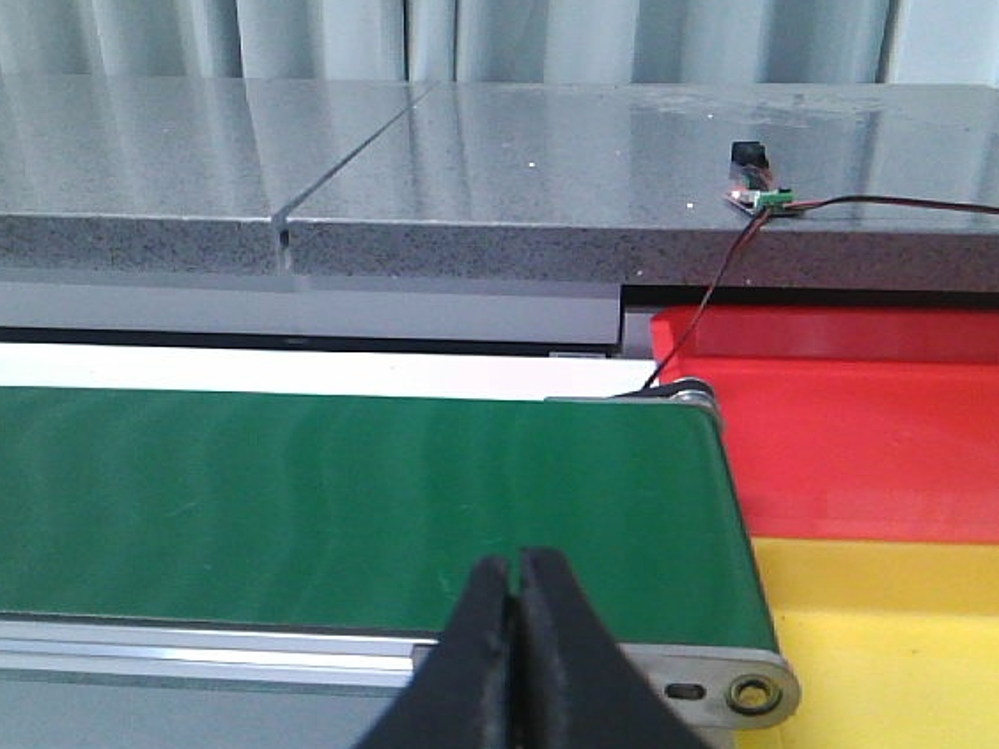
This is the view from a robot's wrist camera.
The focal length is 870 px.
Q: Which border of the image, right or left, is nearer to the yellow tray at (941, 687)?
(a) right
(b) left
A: (a)
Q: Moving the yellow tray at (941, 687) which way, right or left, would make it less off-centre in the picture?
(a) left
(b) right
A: (a)
